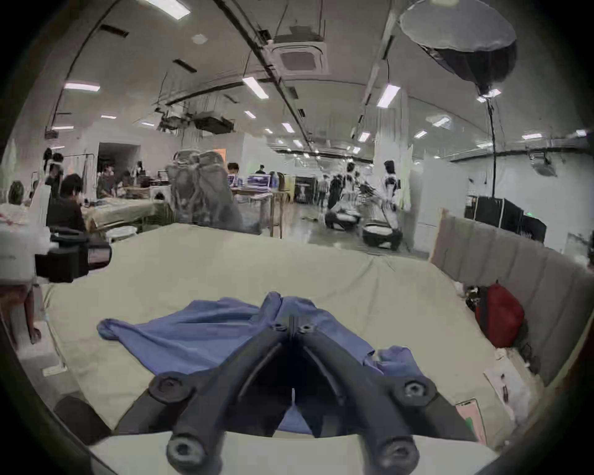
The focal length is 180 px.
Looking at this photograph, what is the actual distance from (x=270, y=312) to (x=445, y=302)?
0.700m

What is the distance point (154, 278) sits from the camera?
505 mm

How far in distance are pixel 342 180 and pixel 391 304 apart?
3601 mm

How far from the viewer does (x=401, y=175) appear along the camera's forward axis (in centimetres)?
327.3

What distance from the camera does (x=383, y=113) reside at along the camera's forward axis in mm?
4610

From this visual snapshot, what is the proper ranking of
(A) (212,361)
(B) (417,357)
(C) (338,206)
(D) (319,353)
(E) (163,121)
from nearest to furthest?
(D) (319,353)
(A) (212,361)
(B) (417,357)
(C) (338,206)
(E) (163,121)

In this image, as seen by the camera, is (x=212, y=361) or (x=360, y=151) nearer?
(x=212, y=361)

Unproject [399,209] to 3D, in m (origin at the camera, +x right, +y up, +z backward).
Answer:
(2.028, 0.551, -3.071)

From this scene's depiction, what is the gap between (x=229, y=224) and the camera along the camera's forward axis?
136.2 centimetres

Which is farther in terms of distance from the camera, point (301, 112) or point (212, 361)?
point (301, 112)

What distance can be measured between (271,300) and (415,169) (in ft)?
12.149

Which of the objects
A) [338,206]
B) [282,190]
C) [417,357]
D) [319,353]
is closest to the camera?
[319,353]

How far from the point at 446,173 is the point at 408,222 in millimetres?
1244

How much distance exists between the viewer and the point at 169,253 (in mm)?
717

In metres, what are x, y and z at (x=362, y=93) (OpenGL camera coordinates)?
(2.324, 5.147, -4.616)

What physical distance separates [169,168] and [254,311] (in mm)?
1820

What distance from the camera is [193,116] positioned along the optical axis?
196.29 inches

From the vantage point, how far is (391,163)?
263.9 centimetres

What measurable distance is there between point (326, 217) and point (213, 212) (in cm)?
294.5

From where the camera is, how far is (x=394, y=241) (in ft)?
8.920

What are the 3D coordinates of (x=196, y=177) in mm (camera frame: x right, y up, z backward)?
(-742, 450, -1122)

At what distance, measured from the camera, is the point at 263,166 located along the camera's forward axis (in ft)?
23.691

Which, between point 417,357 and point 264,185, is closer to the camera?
point 417,357
